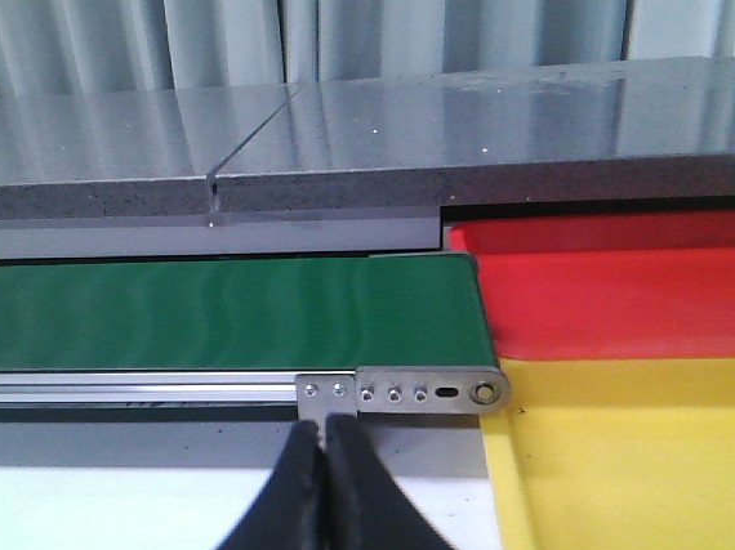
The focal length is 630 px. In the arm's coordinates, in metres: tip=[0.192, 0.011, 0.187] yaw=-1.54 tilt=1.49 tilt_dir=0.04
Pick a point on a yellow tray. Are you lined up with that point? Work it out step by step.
Yellow tray: pixel (632, 490)
Spot straight below the gripper: below the image
Error right in the image ≈ 0.141 m
Error up in the image ≈ 0.170 m
Image right, in the arm's axes = (cos(yaw), sin(yaw)) = (cos(-1.54), sin(-1.54)) = (0.031, -1.000)
Image up, in the arm's axes = (-sin(yaw), cos(yaw)) = (1.000, 0.031)
Move = error right * image right + error up * image up = 0.141 * (0.031, -1.000) + 0.170 * (1.000, 0.031) = (0.174, -0.136) m
New position = tip + move = (0.192, 0.011) + (0.174, -0.136) = (0.366, -0.125) m
Length of the move = sqrt(0.174^2 + (-0.136)^2) = 0.221 m
Lined up (within 0.02 m)? 0.221 >= 0.02, so no
